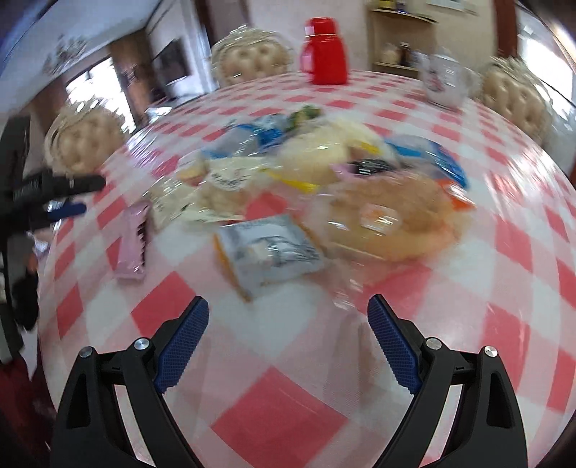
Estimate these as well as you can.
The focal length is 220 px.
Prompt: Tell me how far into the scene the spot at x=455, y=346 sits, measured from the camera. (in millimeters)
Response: 95

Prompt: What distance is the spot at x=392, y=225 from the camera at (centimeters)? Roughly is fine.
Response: 13

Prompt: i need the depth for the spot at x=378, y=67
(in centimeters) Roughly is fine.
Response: 91

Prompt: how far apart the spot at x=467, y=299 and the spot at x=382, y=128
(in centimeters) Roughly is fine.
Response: 28

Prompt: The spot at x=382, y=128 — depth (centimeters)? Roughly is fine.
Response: 29

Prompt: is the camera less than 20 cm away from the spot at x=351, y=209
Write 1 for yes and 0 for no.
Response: 1

